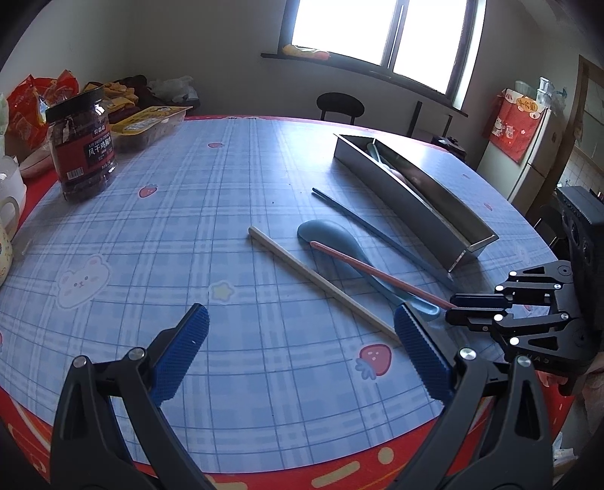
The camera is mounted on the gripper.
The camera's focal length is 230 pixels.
* **distance from camera to pixel (x=181, y=214):** 0.213 metres
* **distance from camera to pixel (x=404, y=65):** 1.150 metres
* **distance from camera to pixel (x=296, y=266):** 0.185 metres
